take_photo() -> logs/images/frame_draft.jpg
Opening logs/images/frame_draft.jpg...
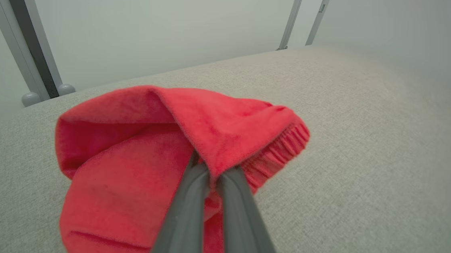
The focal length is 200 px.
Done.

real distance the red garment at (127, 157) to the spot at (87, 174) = 26 millimetres
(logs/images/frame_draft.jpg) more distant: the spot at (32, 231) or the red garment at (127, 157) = The spot at (32, 231)
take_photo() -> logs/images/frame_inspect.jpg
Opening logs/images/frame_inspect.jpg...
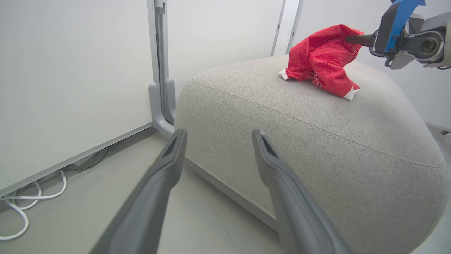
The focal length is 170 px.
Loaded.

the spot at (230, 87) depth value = 378 millimetres
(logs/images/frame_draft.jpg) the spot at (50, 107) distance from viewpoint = 258 millimetres
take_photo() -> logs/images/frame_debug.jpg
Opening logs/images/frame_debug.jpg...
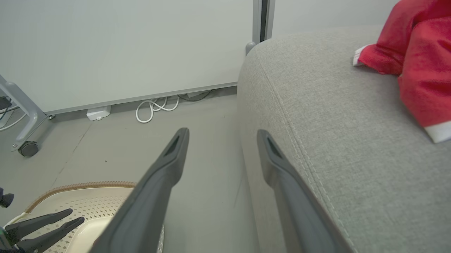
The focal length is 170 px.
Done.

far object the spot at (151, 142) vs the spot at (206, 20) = The spot at (151, 142)
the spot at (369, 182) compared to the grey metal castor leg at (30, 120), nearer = The spot at (369, 182)
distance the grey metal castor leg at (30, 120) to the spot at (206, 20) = 845 millimetres
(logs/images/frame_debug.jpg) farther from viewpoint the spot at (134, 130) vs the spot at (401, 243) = The spot at (134, 130)
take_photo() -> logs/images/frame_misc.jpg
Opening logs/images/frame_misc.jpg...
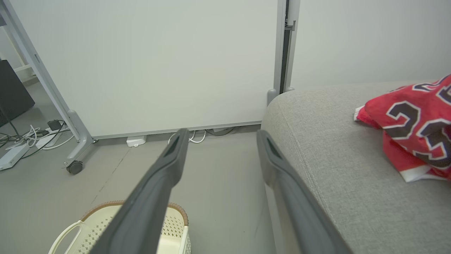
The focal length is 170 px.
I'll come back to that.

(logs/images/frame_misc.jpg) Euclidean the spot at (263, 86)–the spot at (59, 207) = 962 millimetres
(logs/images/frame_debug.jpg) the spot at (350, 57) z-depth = 243 millimetres
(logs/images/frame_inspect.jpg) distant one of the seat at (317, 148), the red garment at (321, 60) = The red garment
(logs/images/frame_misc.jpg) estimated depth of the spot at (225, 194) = 620 millimetres
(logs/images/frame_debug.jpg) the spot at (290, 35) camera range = 361 millimetres
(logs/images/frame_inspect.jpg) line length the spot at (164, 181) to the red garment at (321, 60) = 376 millimetres
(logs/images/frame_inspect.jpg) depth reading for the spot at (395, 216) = 226 millimetres
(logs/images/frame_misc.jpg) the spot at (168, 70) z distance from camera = 708 millimetres
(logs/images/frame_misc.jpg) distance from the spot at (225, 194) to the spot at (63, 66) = 841 millimetres
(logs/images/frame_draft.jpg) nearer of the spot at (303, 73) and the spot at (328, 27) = The spot at (303, 73)
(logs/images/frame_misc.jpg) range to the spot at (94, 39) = 637 millimetres
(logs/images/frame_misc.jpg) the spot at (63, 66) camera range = 689 millimetres
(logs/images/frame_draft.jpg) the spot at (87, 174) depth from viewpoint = 106 millimetres
